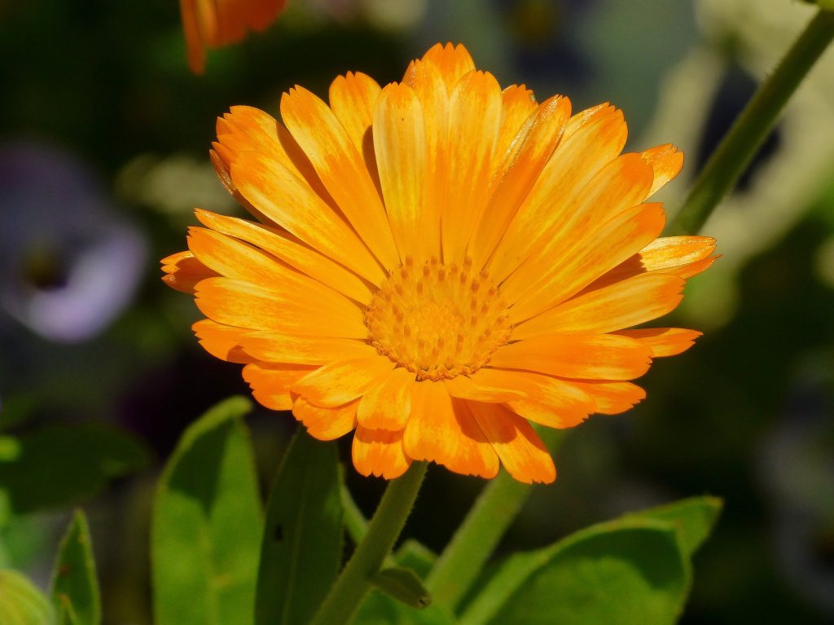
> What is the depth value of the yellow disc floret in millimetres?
211
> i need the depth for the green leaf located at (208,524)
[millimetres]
227
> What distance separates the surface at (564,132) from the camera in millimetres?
194
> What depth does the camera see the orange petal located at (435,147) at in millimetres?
197
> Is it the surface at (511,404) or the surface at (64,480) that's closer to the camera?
surface at (511,404)
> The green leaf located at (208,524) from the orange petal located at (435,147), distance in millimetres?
60
